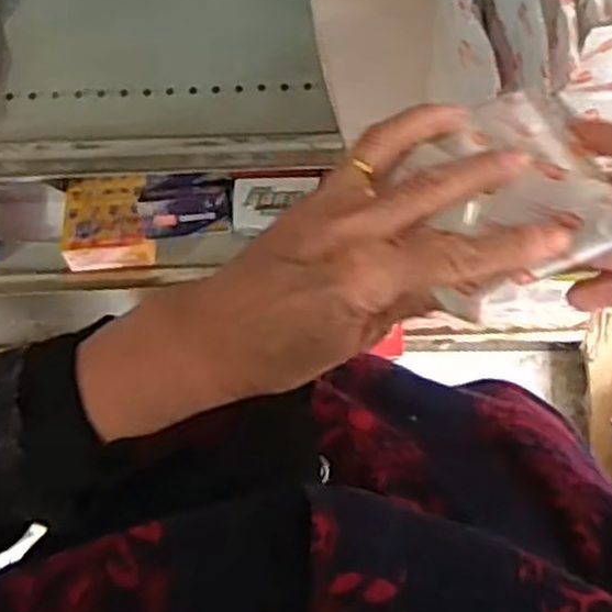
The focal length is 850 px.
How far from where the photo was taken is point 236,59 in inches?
20.88

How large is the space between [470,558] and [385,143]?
6.29 inches

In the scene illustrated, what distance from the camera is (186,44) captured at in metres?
0.530

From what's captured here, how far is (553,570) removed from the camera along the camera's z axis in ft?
0.773

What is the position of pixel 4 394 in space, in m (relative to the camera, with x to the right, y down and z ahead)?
(-0.111, 0.032, 0.327)

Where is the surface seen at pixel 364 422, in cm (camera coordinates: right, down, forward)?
(2.4, 4.5, 34.5)

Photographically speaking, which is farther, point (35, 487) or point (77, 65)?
point (77, 65)

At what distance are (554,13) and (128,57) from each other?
0.874 feet

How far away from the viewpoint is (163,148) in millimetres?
540

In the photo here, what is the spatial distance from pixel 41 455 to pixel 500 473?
18.4 cm

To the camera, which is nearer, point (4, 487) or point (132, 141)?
point (4, 487)

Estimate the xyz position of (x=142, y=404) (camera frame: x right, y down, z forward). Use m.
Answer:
(-0.061, 0.036, 0.330)

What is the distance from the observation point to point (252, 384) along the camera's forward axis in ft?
1.095

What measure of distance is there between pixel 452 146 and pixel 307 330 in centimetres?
10.1

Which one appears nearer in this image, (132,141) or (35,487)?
(35,487)

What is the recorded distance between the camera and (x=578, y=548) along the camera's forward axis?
343 millimetres

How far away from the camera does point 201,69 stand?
0.533 meters

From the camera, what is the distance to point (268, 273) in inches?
12.85

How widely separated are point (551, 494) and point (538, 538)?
0.024 metres

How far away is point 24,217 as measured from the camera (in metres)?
0.817

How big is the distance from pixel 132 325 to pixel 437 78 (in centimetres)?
27.9
